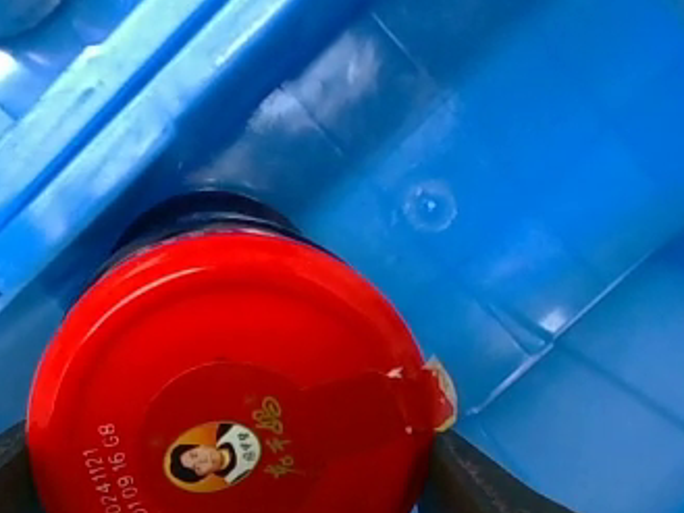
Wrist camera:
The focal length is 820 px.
Could you estimate how far the spot at (653, 381) is from the camera? No need to be exact. Reply in plain English.
=> The camera sees the spot at (653, 381) at a depth of 9 inches.
How far is the spot at (585, 441) away from the spot at (92, 190)? No need to be exact. Reply in plain English.
=> The direct distance between the spot at (585, 441) and the spot at (92, 190) works out to 6 inches.
Does the gap between the lens and the spot at (412, 420) exceed 4 inches? (yes/no)
=> Yes.
How far does the spot at (290, 246) sit from the spot at (653, 381)? No need to be exact. Reply in plain English.
=> The spot at (290, 246) lies at a distance from the spot at (653, 381) of about 6 inches.
farther from camera: the spot at (92, 190) or the spot at (608, 7)? Reply in plain English.
=> For the spot at (92, 190) versus the spot at (608, 7), the deeper object is the spot at (608, 7).
